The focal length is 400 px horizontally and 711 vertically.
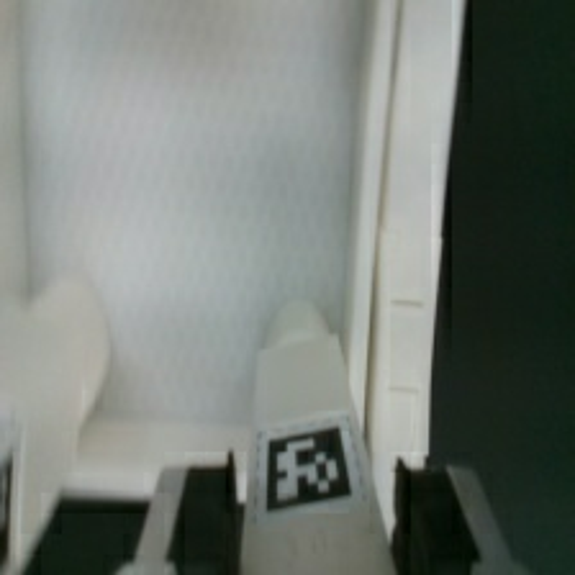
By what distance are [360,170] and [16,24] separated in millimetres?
148

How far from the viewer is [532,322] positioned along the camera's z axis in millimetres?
179

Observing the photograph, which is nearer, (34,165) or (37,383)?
(37,383)

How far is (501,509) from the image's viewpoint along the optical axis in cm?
19.3

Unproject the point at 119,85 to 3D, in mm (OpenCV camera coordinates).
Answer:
(-73, -47, 173)

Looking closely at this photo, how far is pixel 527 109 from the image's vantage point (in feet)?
0.55

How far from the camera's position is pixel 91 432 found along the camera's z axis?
18.7cm

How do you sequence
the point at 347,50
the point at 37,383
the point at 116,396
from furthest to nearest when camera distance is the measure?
the point at 116,396 → the point at 347,50 → the point at 37,383

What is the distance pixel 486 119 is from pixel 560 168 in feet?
0.11

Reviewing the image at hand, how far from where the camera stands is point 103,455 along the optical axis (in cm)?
17.9

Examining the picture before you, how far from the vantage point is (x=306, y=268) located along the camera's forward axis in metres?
0.18

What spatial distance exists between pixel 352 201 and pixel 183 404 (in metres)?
0.10

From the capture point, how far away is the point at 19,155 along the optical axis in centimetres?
17.3

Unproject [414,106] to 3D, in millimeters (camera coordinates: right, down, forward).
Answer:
(43, -35, 142)

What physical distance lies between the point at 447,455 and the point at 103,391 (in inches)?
6.43

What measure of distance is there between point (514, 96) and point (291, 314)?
0.343 feet

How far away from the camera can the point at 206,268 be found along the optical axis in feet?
0.60

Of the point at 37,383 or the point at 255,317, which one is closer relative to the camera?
the point at 37,383

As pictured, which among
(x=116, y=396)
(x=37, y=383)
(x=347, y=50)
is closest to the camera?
(x=37, y=383)

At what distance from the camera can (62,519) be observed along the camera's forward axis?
208 millimetres

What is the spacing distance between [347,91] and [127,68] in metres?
0.09

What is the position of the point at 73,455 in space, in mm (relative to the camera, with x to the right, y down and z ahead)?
(-86, 38, 160)

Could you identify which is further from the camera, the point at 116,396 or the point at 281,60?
the point at 116,396
